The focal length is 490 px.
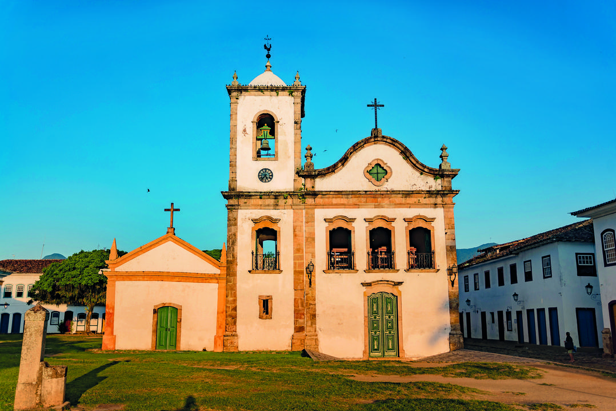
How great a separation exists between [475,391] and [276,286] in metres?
12.0

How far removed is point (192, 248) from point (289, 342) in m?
6.41

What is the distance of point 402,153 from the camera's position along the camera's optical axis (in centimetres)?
2423

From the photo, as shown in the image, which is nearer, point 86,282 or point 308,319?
point 308,319

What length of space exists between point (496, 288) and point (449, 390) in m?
24.6

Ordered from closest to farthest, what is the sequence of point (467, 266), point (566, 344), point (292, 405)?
point (292, 405) → point (566, 344) → point (467, 266)

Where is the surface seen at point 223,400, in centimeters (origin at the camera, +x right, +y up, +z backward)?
(-183, -420, -1063)

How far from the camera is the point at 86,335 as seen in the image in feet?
135

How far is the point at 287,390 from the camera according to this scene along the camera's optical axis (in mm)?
11969

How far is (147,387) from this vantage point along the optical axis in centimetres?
1210

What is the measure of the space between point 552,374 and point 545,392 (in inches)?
140

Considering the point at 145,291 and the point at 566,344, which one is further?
the point at 145,291

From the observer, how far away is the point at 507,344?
30.4 metres

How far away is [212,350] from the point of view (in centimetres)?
2275

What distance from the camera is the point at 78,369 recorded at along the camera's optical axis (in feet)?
49.2

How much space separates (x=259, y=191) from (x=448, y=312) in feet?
34.6

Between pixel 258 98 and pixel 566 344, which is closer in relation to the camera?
pixel 566 344

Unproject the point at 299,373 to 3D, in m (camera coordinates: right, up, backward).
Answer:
(-0.27, -5.14, -15.15)

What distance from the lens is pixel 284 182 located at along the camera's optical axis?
24188 mm

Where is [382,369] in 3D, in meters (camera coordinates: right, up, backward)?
(2.47, -5.45, -16.41)

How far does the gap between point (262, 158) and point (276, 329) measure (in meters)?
8.24

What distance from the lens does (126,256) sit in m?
23.3

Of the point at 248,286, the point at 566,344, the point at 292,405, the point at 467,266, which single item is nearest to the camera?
the point at 292,405
